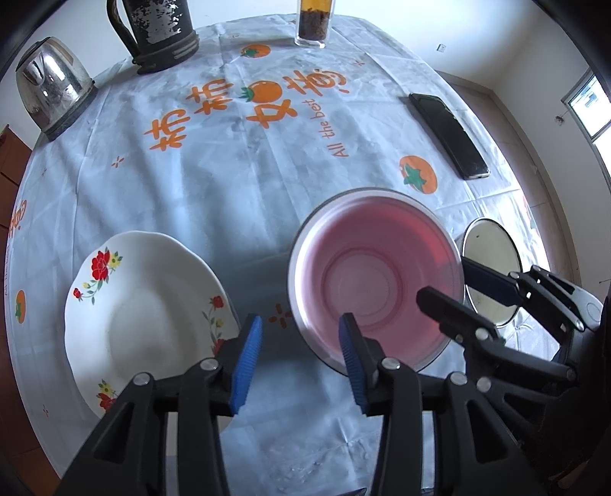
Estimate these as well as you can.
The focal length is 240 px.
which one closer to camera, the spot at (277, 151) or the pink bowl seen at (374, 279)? The pink bowl seen at (374, 279)
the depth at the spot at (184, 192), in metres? 0.206 metres
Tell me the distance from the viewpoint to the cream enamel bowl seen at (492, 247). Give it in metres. 0.193 metres
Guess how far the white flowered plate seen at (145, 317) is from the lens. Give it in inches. 6.3 inches
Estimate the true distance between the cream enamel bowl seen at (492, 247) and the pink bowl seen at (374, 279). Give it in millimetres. 164 millimetres
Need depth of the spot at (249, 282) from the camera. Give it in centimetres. 19.1 centimetres
